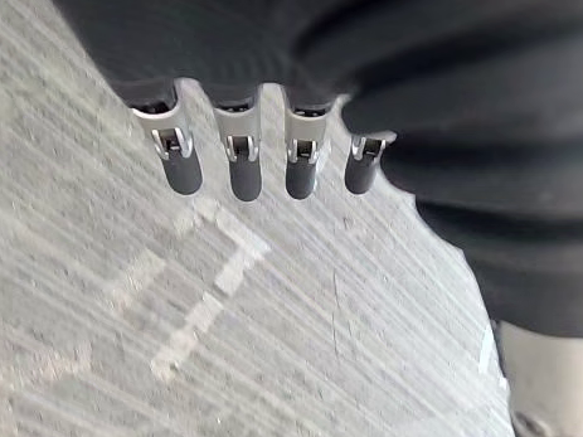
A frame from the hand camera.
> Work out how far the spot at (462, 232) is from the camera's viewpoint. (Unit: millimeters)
Around 64 millimeters.
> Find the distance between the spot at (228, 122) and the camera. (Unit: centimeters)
That's 14 centimeters.
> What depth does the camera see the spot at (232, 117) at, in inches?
5 inches from the camera.
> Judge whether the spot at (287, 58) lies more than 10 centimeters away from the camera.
No
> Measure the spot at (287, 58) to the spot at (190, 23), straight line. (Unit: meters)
Roughly 0.02 meters.
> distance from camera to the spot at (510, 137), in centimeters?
Somewhere near 5 centimeters.
